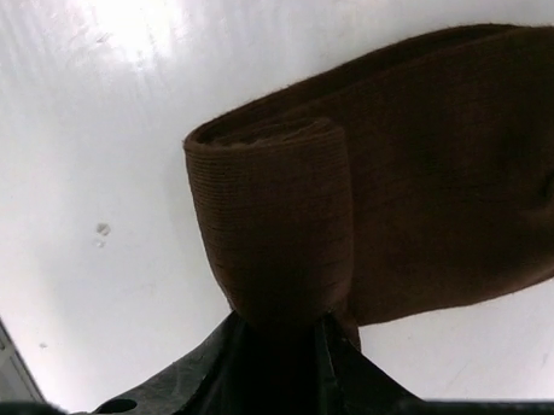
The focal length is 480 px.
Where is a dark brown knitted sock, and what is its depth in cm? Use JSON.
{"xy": [447, 169], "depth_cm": 13.9}
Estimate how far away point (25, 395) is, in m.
0.174
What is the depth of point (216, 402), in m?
0.075
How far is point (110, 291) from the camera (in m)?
0.159
